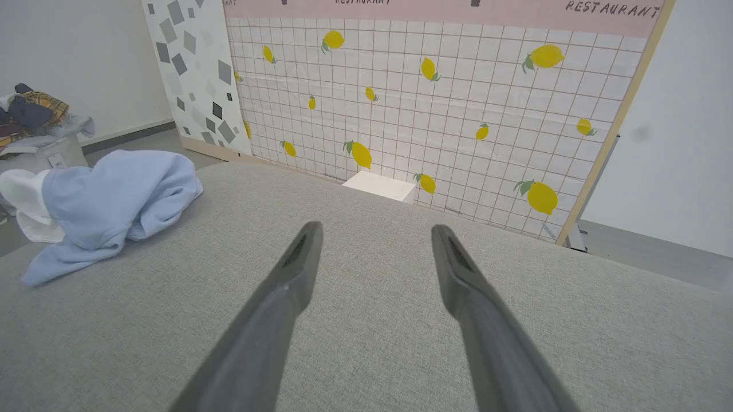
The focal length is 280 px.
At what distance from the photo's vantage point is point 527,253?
355mm

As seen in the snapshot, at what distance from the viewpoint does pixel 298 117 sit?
1088 millimetres

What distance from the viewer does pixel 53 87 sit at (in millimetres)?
1309

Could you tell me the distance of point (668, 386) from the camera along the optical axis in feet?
0.686

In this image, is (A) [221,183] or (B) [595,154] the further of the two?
(B) [595,154]

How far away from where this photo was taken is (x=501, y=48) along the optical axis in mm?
693

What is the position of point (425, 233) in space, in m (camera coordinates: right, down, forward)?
(0.078, 0.039, 0.378)

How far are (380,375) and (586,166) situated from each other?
0.780 m

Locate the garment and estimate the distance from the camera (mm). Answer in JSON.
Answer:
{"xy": [108, 199], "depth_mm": 311}

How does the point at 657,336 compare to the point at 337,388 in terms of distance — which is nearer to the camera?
the point at 337,388

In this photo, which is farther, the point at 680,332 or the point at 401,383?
the point at 680,332

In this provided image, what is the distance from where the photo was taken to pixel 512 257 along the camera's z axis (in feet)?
1.127

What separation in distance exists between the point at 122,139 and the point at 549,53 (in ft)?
7.036

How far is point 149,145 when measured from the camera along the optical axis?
162.6 centimetres

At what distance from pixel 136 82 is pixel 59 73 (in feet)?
1.138

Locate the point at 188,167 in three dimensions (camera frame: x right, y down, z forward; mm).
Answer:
(-242, -49, 379)

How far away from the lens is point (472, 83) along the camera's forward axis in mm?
756

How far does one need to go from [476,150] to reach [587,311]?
0.624 metres
